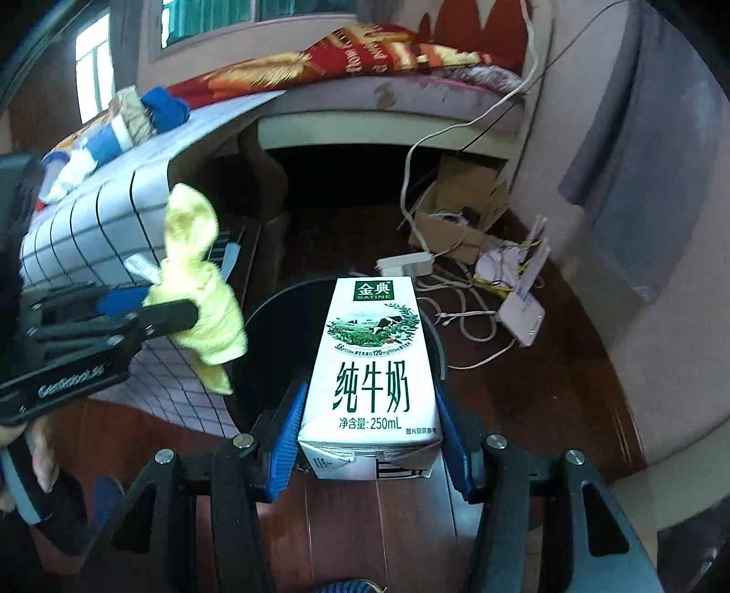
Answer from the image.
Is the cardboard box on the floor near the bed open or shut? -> Open
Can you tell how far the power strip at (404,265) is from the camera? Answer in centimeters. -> 65.6 cm
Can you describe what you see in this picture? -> My gripper is holding a white and green milk carton over a dark bin in a room with a wooden floor, while another gripper on the left holds a yellow cloth, with a bed, a cloth-covered table and some tangled cables around.
